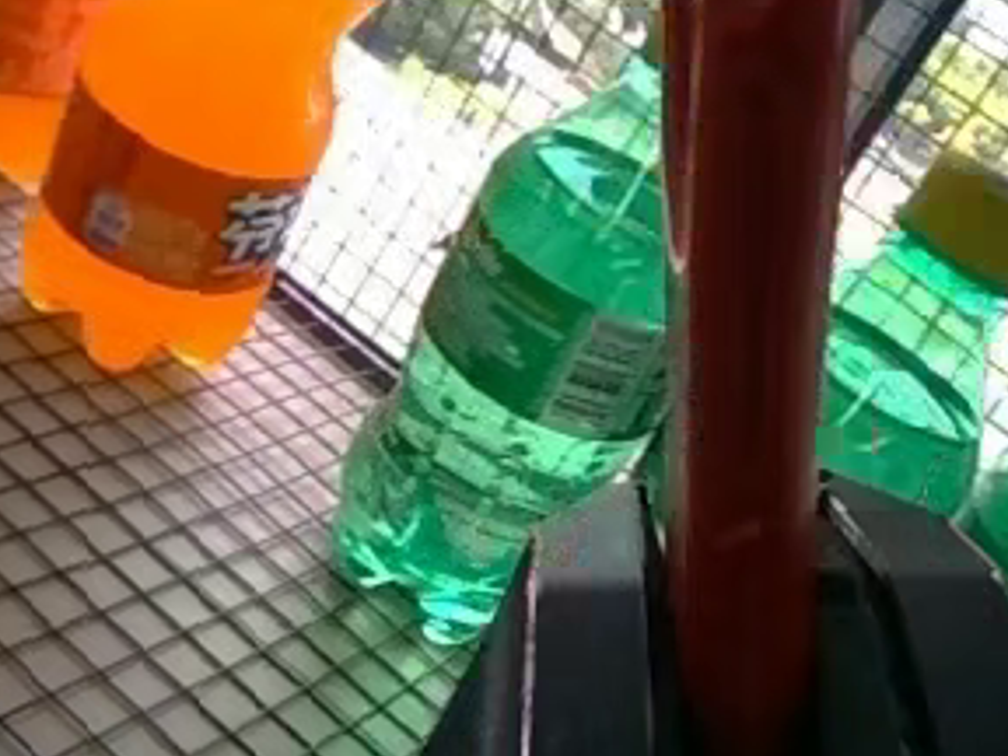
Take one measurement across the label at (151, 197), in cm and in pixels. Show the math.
Actual size ≈ 5.8 cm
Opposite edges: (53, 156), (279, 252)
Apparent size = √((279 − 53)² + (252 − 156)²) = 246 px
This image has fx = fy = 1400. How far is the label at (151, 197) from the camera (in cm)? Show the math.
Depth = focal length × actual size ÷ apparent size = 1400 × 5.8 ÷ 246 = 33.0 cm
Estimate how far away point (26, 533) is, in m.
0.286
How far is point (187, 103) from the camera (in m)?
0.318
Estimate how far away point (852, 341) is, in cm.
28.0
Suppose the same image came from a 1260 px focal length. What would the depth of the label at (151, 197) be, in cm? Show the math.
Depth = focal length × actual size ÷ apparent size = 1260 × 5.8 ÷ 246 = 29.7 cm
